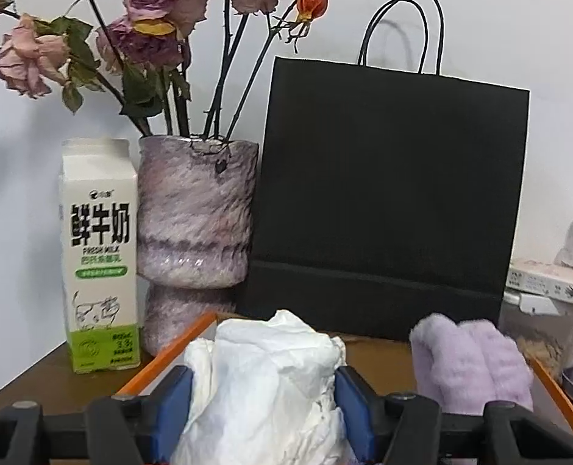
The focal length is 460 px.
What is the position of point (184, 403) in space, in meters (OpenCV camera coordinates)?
(-0.030, 0.050, 0.124)

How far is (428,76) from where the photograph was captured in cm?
40.0

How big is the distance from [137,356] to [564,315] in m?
0.45

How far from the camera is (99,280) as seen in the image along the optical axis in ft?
1.35

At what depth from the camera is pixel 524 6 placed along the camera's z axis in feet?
1.55

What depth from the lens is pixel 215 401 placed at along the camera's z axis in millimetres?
135

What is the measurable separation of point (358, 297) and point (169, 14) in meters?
0.31

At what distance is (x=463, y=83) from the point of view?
39.2cm

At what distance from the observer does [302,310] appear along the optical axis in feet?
1.45

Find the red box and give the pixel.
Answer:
[170, 359]

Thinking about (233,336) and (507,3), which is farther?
(507,3)

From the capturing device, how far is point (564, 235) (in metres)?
0.51

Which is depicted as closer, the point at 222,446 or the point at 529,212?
the point at 222,446

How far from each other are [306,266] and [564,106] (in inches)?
15.43

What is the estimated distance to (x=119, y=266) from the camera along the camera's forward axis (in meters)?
0.42

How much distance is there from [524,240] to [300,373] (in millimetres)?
484

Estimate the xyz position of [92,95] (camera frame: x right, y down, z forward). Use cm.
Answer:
(-25.5, -18.7, 55.0)

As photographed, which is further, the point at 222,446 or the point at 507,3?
the point at 507,3
